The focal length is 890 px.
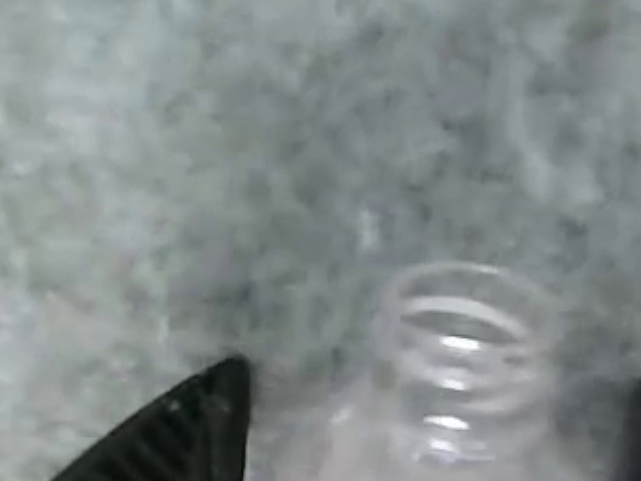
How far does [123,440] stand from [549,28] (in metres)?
0.068

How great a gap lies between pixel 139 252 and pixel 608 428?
6.6cm

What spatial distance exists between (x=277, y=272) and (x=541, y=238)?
3.3 centimetres

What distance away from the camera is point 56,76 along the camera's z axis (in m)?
0.105

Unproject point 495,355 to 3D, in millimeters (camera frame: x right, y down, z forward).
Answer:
(23, 15, 115)

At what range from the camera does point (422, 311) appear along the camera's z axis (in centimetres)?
11.3

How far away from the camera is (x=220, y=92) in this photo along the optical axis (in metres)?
0.104

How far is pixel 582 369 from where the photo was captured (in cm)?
11.5

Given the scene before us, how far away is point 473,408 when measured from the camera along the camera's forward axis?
119mm

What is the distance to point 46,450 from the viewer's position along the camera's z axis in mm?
127

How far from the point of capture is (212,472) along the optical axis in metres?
0.111

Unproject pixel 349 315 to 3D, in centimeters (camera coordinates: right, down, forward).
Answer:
(0.4, 1.0, 11.4)

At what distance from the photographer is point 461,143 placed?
10.4cm

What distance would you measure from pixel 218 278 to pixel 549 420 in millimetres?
48

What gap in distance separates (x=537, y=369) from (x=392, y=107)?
0.131ft

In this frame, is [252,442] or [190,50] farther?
[252,442]

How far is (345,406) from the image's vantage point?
12.0 centimetres

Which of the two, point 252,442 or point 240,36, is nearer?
point 240,36

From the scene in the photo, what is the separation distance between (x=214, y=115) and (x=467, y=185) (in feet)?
0.102

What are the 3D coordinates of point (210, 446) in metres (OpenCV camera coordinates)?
(-0.014, 0.025, 0.110)
